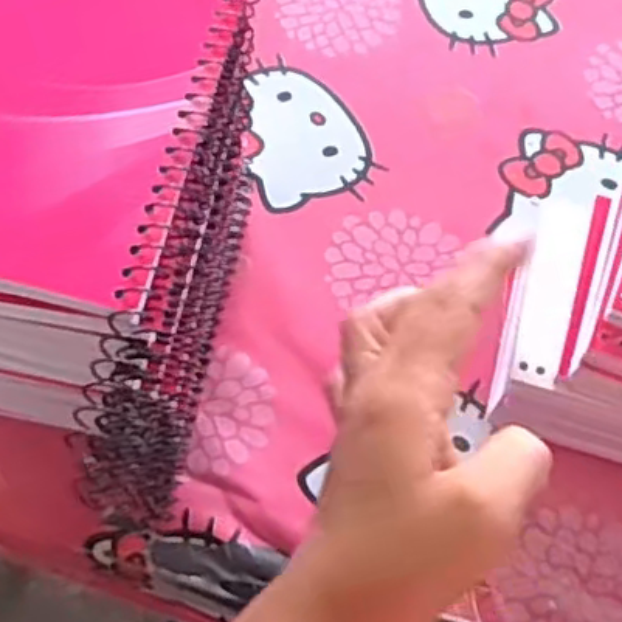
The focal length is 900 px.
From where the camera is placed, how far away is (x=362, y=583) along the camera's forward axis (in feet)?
0.895

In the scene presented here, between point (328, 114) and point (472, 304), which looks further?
point (328, 114)

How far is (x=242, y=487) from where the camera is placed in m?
0.381

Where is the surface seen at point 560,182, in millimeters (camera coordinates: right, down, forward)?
(125, -64, 447)

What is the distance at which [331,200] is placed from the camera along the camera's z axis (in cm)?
43.7

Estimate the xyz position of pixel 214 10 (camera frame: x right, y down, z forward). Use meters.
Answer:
(-0.029, -0.091, 0.264)

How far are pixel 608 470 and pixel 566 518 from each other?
29 millimetres

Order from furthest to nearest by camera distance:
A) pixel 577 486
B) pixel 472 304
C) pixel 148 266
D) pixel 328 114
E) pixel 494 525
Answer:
pixel 328 114, pixel 577 486, pixel 472 304, pixel 494 525, pixel 148 266

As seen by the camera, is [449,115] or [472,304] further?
[449,115]

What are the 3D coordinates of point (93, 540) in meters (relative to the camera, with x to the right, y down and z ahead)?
(-0.088, 0.093, 0.370)

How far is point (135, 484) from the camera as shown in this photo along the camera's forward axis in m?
0.372

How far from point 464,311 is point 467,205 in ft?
0.505

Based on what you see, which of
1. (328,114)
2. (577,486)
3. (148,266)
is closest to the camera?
(148,266)

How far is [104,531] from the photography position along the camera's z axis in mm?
371

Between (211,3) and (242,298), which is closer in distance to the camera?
(211,3)

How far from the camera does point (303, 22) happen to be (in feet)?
1.560

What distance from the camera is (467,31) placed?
0.480m

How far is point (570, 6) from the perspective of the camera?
488mm

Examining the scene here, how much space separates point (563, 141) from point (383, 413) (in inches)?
9.20

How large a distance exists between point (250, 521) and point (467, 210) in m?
0.181

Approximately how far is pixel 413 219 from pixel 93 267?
9.10 inches

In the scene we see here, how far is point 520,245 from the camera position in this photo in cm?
30.7

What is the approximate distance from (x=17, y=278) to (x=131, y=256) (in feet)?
0.096
